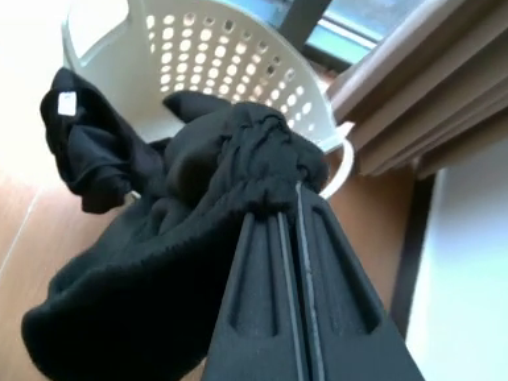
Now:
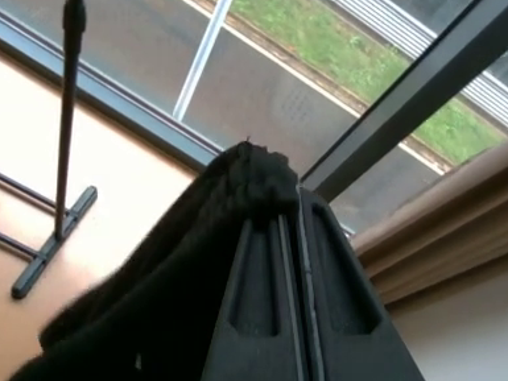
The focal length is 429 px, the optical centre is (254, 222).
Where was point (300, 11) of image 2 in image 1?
out of view
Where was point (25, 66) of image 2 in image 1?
out of view
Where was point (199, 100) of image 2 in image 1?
out of view
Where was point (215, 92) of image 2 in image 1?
out of view
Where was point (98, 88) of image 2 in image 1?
out of view
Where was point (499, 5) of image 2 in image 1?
out of view
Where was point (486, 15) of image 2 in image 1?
out of view
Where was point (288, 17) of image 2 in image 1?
out of view
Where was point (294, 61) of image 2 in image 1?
out of view
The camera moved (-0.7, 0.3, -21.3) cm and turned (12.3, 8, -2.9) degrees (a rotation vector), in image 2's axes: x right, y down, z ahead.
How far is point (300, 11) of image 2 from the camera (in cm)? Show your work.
Match in image 1: out of view, so can't triangulate
Estimated depth ≈ 103.3 cm
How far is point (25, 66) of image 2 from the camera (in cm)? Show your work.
Match in image 1: out of view, so can't triangulate
Estimated depth ≈ 140.3 cm
